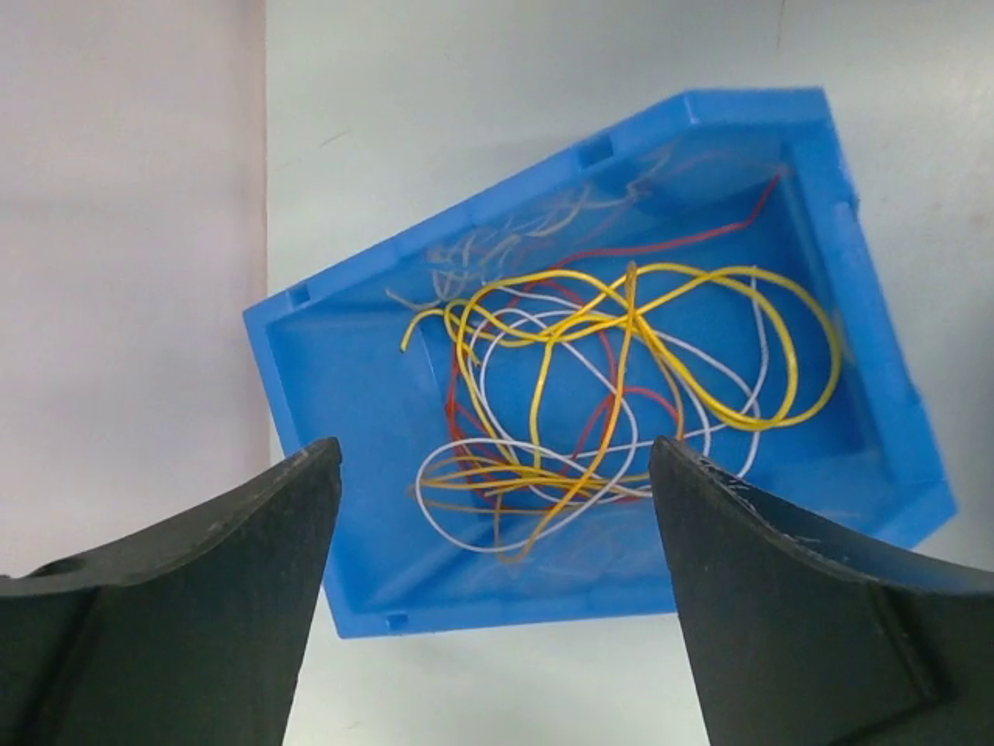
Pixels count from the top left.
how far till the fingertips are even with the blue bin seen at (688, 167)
Along the tool axis, the blue bin seen at (688, 167) sits beyond the tool tip by 10.9cm.
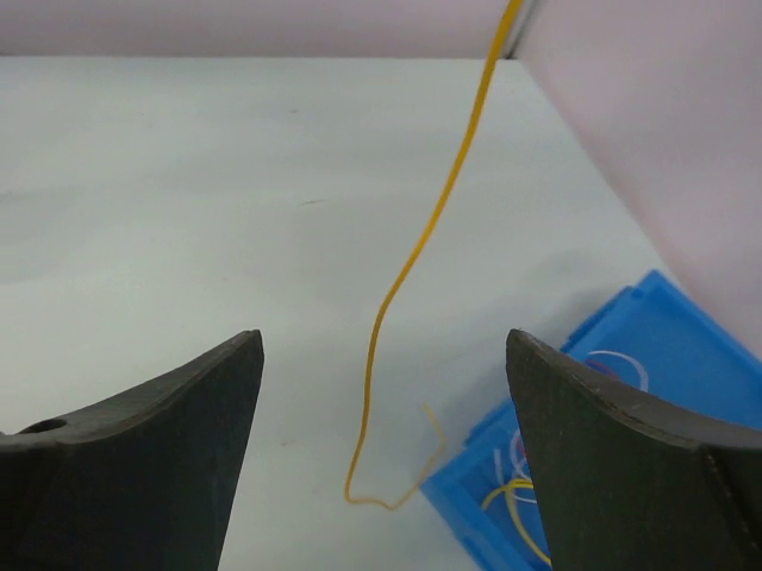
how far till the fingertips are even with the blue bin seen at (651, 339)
Along the tool axis, the blue bin seen at (651, 339) sits beyond the tool tip by 13.0cm.
